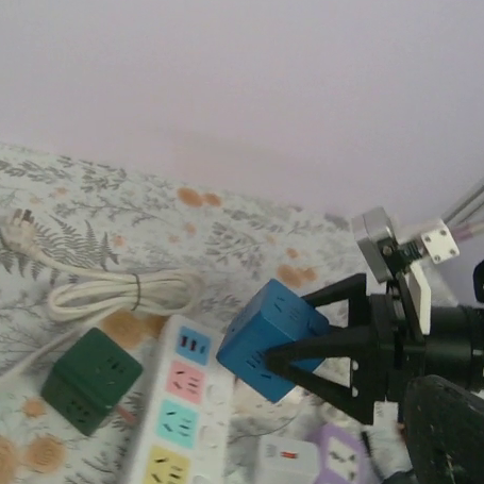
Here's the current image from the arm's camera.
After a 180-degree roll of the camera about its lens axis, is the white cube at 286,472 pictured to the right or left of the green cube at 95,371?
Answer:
left
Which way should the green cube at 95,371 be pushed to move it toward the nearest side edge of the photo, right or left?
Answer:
left
